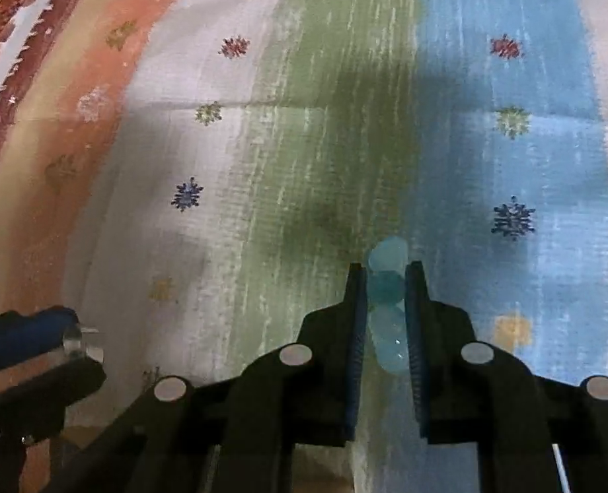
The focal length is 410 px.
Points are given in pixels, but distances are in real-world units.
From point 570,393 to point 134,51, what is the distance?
0.36m

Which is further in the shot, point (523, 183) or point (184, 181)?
point (184, 181)

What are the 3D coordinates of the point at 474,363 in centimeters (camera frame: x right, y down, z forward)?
(3.3, 2.5, 7.5)

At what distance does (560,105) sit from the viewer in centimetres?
19.2

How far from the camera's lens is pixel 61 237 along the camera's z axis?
0.27 metres

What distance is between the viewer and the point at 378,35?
23.9 centimetres

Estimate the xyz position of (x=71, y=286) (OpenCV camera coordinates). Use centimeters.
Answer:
(-16.7, 3.4, 25.5)

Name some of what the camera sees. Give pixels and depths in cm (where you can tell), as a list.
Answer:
- bracelet (388, 281)
- striped cloth (587, 83): 18.9 cm

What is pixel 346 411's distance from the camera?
73 millimetres

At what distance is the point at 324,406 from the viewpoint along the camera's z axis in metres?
0.07

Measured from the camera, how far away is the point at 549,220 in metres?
0.18

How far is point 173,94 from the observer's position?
0.893 ft

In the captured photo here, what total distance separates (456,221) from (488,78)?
0.306 feet

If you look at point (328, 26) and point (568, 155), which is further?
point (328, 26)

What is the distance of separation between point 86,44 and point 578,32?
0.43 m

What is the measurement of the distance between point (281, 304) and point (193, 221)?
0.247ft

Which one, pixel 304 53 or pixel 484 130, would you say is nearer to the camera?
pixel 484 130

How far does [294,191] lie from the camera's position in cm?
22.8
